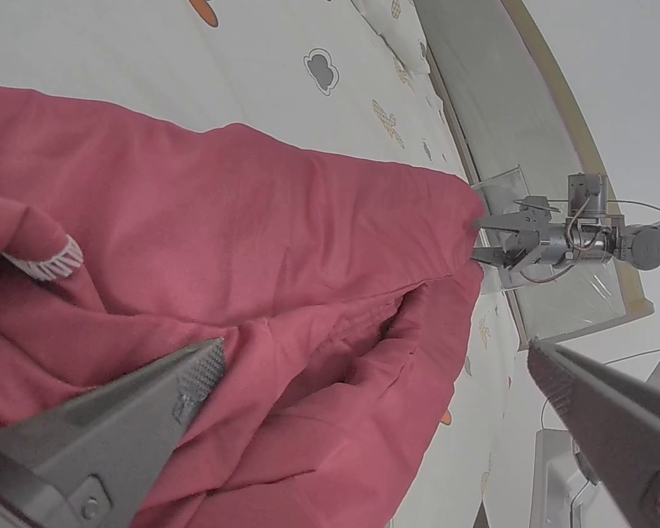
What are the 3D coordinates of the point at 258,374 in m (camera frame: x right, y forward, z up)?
(-0.025, 0.115, -0.039)

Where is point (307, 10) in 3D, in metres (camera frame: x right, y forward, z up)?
(-0.032, 0.278, 0.267)

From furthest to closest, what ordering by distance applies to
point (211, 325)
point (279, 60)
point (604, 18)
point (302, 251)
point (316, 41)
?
point (604, 18) > point (316, 41) > point (279, 60) > point (302, 251) > point (211, 325)

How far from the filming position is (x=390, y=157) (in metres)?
0.374

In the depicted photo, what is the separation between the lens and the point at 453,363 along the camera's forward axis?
0.290 m

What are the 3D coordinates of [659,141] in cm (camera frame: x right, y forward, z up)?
(107.8, 67.5, 34.2)

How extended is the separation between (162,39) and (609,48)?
1.344m

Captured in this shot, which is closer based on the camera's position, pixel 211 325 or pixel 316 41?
pixel 211 325

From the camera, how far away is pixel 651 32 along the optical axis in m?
0.594

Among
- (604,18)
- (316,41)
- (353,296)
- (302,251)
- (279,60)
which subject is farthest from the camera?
(604,18)

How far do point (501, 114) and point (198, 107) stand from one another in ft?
3.228

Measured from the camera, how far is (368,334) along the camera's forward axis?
225 mm

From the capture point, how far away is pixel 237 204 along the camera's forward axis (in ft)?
0.452

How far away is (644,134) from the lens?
2.291 ft

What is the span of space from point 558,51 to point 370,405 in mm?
1283

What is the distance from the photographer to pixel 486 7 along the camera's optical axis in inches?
31.11

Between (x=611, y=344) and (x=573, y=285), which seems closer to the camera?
(x=611, y=344)

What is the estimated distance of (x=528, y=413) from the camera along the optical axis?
21.82 inches

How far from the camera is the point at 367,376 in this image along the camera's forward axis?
16.1 cm

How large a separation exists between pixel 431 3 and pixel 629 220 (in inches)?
41.69

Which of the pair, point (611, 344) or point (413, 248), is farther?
point (611, 344)

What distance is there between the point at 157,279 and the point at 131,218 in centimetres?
2.1

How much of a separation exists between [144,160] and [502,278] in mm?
607
